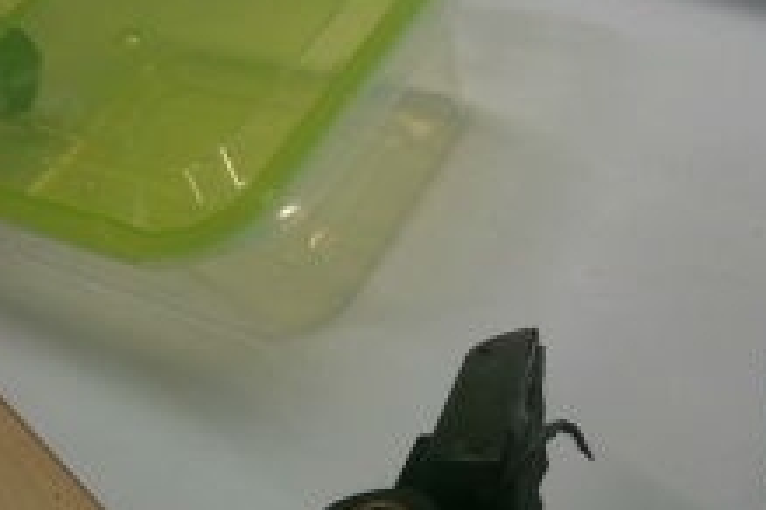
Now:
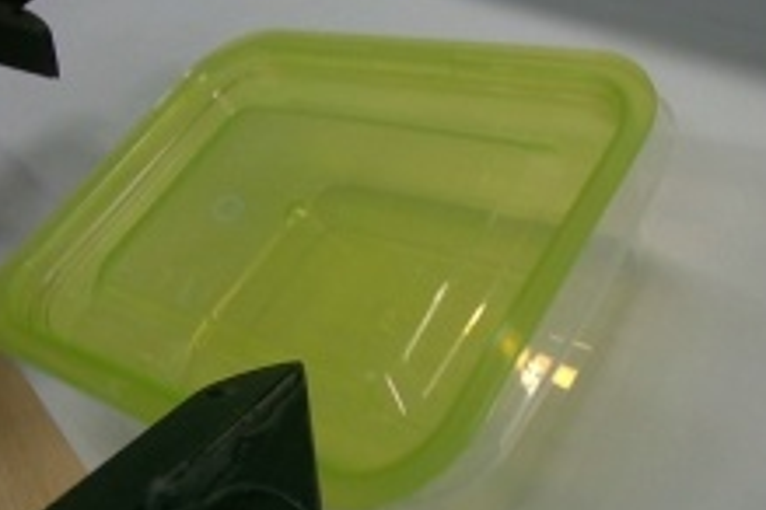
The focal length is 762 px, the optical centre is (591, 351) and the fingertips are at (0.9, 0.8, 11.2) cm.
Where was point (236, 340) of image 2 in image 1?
[86, 173]
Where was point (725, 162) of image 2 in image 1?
[543, 29]
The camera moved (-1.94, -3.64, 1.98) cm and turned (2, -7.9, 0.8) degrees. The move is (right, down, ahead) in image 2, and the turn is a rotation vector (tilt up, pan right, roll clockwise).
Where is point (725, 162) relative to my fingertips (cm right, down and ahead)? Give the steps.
Match in image 1: (543, 29)
Lens distortion: small
Corrected for the turn = (543, 29) rotated by (-2, 7.9, -0.8) degrees = (644, 60)
Disparity in y = 60 − 162 = -102 px
Pixels from centre = 60 − 351 = -291 px
Depth = (focal length × move down − pixels from centre × move ahead) / disparity = (762 × (-3.64) − (-291) × 1.98) / (-102) = (-2773.68 − (-576.18)) / (-102) = -2197.5 / (-102) = 21.5 cm
Right of the camera = (x − centre x) × depth / focal length = (725 − 591) × 21.5 / 762 = 3.8 cm
Down from the camera = (y − centre y) × depth / focal length = (162 − 351) × 21.5 / 762 = -5.3 cm
From the fingertips = (right, down, depth) − fingertips = (3.8, -5.3, 21.5) − (0.9, 0.8, 11.2) = (2.9, -6.1, 10.3) cm
If I closed now, would that point be between the fingertips? no
